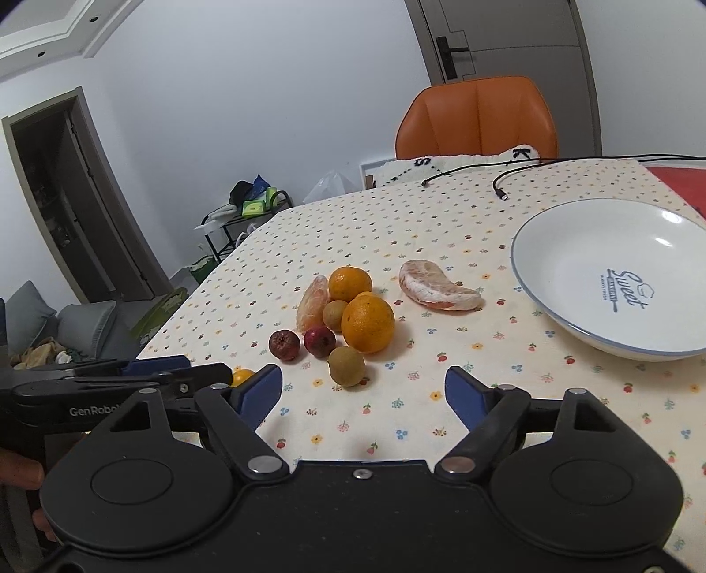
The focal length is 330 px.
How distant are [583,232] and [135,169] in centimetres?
289.3

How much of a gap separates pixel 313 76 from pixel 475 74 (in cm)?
84.8

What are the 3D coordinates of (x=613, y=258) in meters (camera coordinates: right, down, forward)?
(0.221, -0.029, 0.228)

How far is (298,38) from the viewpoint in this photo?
1.361 metres

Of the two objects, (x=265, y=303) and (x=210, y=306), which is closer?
(x=265, y=303)

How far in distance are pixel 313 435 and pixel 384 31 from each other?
177.1 centimetres

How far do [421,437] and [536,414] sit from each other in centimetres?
10.6

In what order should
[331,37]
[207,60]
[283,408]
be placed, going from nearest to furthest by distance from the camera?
[283,408] < [331,37] < [207,60]

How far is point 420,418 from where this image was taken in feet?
0.610

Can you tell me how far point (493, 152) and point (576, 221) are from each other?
25.73 inches

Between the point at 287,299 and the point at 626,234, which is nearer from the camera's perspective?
the point at 626,234

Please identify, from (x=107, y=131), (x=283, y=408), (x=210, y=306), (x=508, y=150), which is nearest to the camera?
(x=283, y=408)

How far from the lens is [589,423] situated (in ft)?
0.230

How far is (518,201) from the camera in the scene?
0.382 m

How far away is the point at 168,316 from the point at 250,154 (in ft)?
4.314

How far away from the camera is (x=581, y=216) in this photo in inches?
10.09

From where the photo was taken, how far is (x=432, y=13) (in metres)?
1.149

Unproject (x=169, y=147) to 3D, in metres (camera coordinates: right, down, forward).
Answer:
(-1.397, -1.036, 1.910)

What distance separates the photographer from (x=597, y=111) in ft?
3.892

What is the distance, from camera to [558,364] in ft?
0.592

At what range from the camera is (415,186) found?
1.766ft

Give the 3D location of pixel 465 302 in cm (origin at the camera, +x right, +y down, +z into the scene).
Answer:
(7.8, 0.8, 24.4)

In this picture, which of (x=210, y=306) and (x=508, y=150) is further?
(x=508, y=150)
